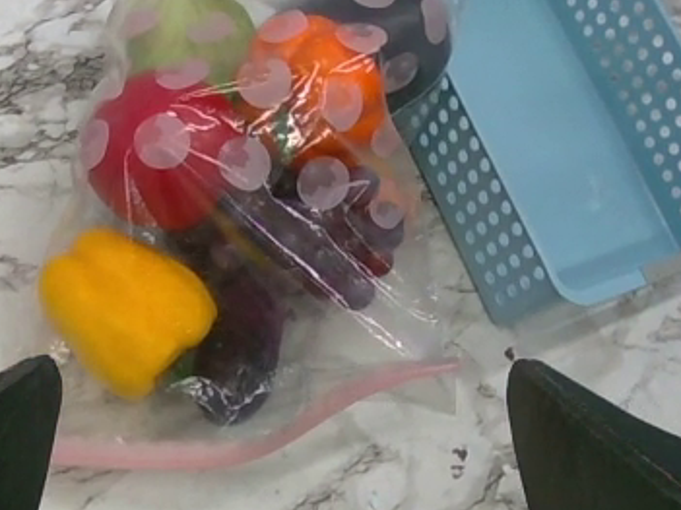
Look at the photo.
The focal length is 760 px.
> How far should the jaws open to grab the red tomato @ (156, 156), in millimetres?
69 mm
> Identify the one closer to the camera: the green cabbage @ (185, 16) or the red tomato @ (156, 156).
The red tomato
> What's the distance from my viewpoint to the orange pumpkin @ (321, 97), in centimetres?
36.3 cm
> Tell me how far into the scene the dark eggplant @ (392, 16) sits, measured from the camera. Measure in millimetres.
393 mm
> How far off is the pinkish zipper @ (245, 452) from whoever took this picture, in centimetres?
37.0 cm
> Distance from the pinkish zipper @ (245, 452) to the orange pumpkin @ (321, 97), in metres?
0.175 m
